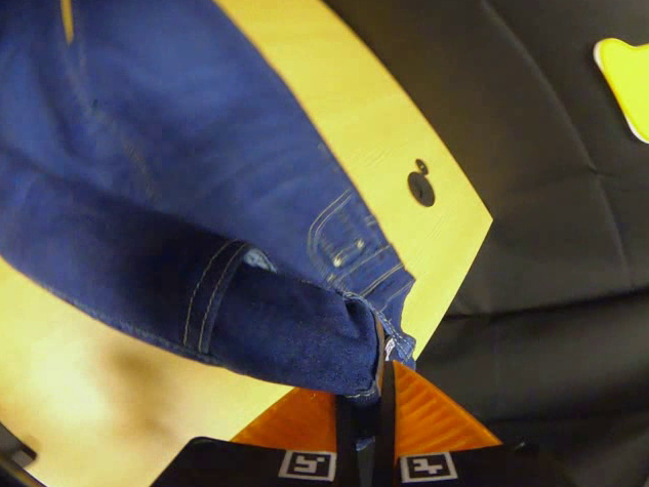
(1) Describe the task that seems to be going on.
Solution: The gripper seems to be folding or arranging a pair of jeans on a table.
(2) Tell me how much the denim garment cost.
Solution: I can't tell its price from the photo.
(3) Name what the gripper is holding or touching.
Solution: a pair of blue jeans
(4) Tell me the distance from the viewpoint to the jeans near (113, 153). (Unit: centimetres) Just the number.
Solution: 20.6
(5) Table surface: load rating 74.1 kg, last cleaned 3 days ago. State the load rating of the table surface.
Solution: 74.1 kg
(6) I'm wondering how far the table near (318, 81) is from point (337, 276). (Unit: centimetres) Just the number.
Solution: 28.5
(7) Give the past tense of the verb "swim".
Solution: swam
